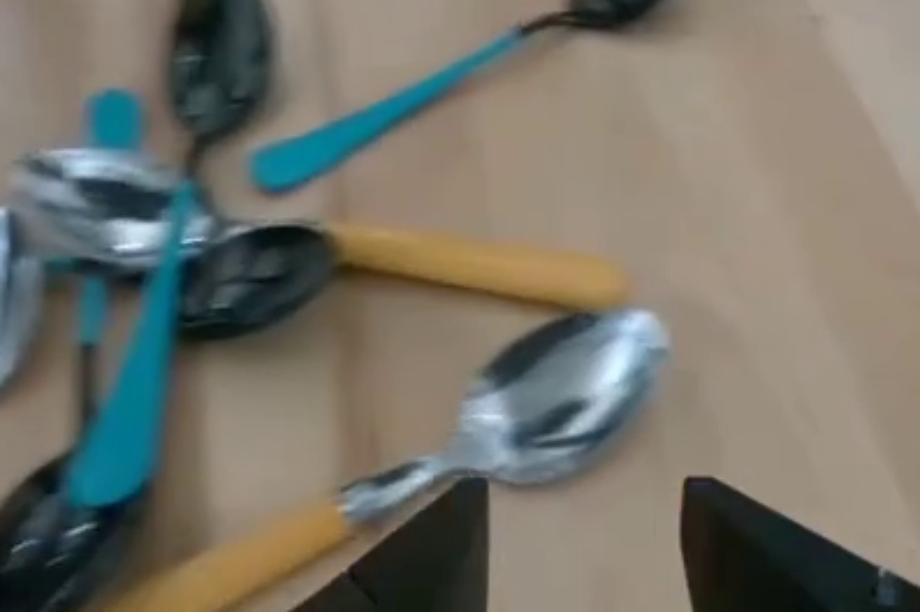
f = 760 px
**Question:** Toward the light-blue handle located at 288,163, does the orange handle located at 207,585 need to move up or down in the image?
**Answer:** up

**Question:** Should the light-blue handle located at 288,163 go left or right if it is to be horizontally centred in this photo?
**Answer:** right

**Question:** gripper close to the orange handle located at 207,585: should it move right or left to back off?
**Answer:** right

